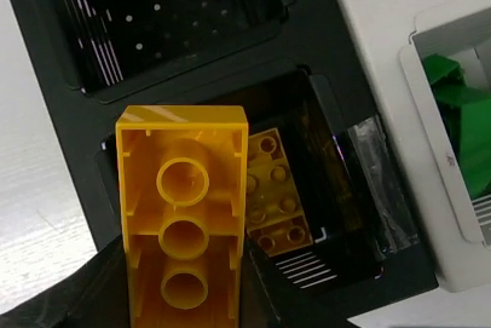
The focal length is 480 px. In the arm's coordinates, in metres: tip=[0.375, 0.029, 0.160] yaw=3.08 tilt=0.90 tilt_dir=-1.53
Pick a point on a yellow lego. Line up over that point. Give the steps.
Yellow lego: at (180, 203)
Spot straight below the gripper: (185, 248)
Error right in the image ≈ 0.003 m
Error up in the image ≈ 0.014 m
Image right, in the arm's axes = (cos(yaw), sin(yaw)) = (cos(3.08), sin(3.08)) = (-0.998, 0.062)
Image up, in the arm's axes = (-sin(yaw), cos(yaw)) = (-0.062, -0.998)
Move = error right · image right + error up · image up = 0.003 · (-0.998, 0.062) + 0.014 · (-0.062, -0.998) = (-0.004, -0.014) m
Goal = tip + move = (0.375, 0.029) + (-0.004, -0.014) = (0.371, 0.015) m
Length of the move = √((-0.004)² + (-0.014)²) = 0.015 m
Lined up already (within 0.02 m)? 0.015 < 0.02, so yes
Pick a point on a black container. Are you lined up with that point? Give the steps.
Black container: at (79, 131)
Spot straight below the gripper: (185, 248)
Error right in the image ≈ -0.039 m
Error up in the image ≈ 0.039 m
Image right, in the arm's axes = (cos(yaw), sin(yaw)) = (cos(3.08), sin(3.08)) = (-0.998, 0.062)
Image up, in the arm's axes = (-sin(yaw), cos(yaw)) = (-0.062, -0.998)
Move = error right · image right + error up · image up = -0.039 · (-0.998, 0.062) + 0.039 · (-0.062, -0.998) = (0.037, -0.041) m
Goal = tip + move = (0.375, 0.029) + (0.037, -0.041) = (0.412, -0.012) m
Length of the move = √(0.037² + (-0.041)²) = 0.055 m
Lined up (within 0.02 m)? 0.055 ≥ 0.02, so no
